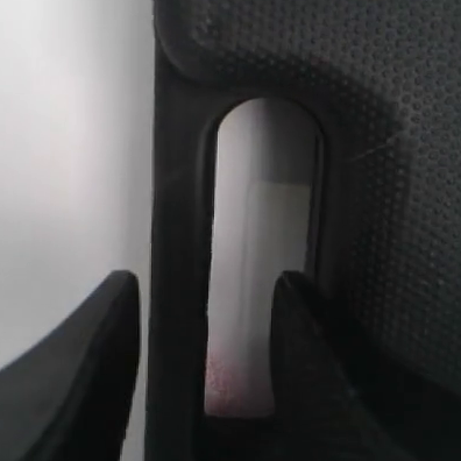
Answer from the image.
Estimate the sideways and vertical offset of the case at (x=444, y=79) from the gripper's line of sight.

Lining up the fingers on the case at (x=444, y=79) means moving them 1.7 inches right and 2.2 inches up.

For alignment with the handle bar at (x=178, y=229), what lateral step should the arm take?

The horizontal offset in the image from the tool tip to the handle bar at (x=178, y=229) is 0.2 inches left.

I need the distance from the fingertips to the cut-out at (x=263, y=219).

Distance from the claw tips to the cut-out at (x=263, y=219) is estimated at 2.1 inches.

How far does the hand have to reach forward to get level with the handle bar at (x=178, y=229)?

The approach-axis offset between the TCP and the handle bar at (x=178, y=229) is 0.3 inches.

